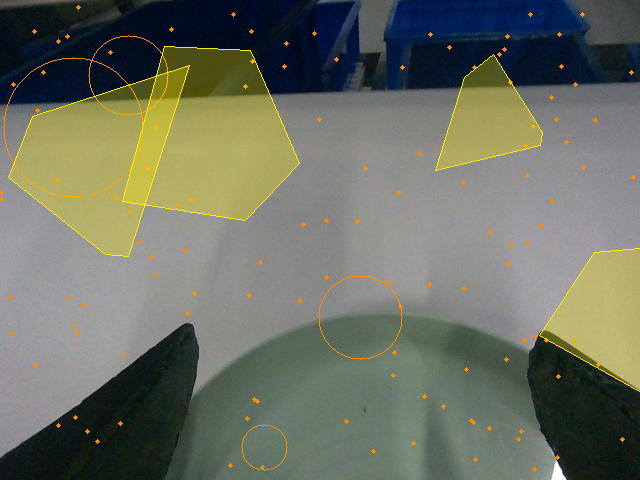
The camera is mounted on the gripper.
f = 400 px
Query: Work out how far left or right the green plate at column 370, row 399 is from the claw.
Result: Should be 0.008 meters to the right.
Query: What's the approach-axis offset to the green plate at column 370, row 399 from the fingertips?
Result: 0.033 meters along the approach axis.
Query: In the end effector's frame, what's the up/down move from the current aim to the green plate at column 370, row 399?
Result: Around 0.063 meters down, I think.
